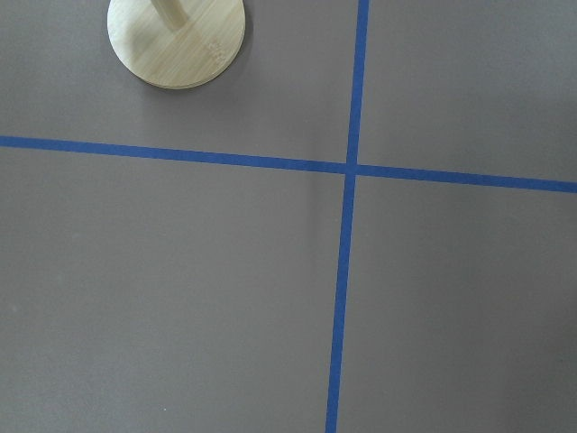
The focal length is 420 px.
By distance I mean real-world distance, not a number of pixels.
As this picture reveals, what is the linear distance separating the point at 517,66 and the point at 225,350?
14.98 inches

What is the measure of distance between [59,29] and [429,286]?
1.395 feet

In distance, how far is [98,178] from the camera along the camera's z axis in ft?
1.292

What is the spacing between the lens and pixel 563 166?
1.280 ft

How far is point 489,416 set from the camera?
38.4cm

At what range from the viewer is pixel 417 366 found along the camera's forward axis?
15.18 inches

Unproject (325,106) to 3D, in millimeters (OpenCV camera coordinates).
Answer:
(35, -105, 394)

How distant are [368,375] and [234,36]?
33.5 cm

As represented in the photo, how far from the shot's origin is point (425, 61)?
394mm

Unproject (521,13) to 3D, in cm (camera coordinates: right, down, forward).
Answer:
(22.0, -19.4, 39.5)

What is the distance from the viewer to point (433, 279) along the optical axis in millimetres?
388

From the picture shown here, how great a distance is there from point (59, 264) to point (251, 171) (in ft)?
0.657

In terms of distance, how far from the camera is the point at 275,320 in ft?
1.274

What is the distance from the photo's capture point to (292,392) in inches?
15.20

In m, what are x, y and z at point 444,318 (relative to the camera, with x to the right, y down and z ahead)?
(0.144, 0.092, 0.387)

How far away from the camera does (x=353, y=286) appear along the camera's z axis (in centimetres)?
38.8

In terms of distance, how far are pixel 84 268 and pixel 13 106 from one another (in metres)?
0.169

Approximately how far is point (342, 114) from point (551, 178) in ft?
0.669
